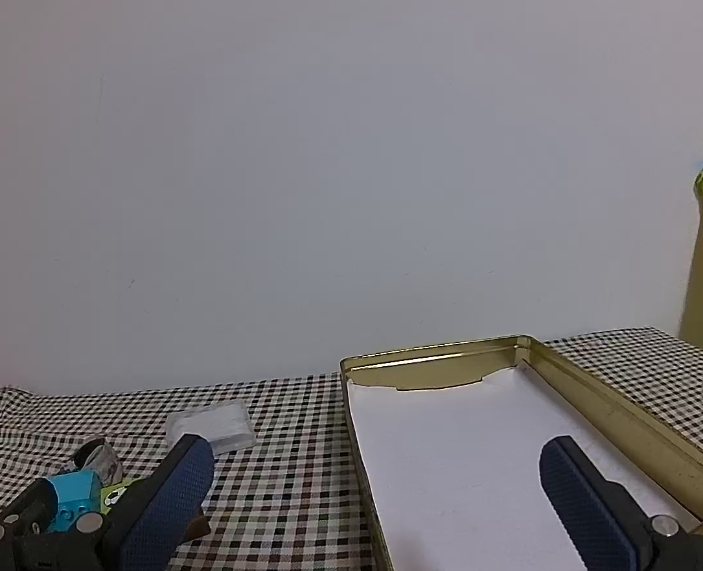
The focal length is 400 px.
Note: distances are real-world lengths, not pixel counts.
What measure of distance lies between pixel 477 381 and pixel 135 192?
1.403 feet

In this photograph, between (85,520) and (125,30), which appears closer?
(85,520)

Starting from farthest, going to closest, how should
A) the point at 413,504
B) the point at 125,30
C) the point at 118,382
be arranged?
the point at 118,382 > the point at 125,30 > the point at 413,504

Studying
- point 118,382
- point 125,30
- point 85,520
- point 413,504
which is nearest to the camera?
point 85,520

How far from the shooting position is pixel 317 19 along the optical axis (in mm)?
371

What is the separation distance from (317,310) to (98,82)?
39.9 cm

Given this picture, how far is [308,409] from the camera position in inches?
14.52

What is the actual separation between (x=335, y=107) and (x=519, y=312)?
12.82 inches

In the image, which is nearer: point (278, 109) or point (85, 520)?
point (85, 520)

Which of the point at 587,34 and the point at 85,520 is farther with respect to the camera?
the point at 587,34

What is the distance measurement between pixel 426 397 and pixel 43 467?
14.94 inches

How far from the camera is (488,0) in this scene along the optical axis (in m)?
0.370

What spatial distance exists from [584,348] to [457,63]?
0.379m

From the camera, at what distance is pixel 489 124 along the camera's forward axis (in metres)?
0.408

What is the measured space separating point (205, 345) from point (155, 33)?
1.275 ft

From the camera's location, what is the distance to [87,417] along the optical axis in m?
0.374

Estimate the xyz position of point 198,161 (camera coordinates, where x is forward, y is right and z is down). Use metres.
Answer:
(0.405, -0.169, -0.139)

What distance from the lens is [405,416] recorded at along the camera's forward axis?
0.317 m

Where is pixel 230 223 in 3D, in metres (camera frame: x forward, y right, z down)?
(0.424, -0.133, -0.069)

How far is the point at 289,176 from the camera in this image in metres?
0.416

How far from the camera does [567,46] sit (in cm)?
39.0

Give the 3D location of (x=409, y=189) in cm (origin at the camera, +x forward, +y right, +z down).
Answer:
(42.6, 6.2, -10.5)

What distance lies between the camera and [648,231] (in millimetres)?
459
